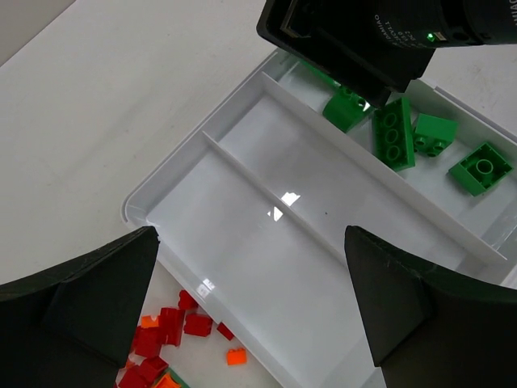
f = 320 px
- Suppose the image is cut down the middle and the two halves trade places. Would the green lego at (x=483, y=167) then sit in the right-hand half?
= no
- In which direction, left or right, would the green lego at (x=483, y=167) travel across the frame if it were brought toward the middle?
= left
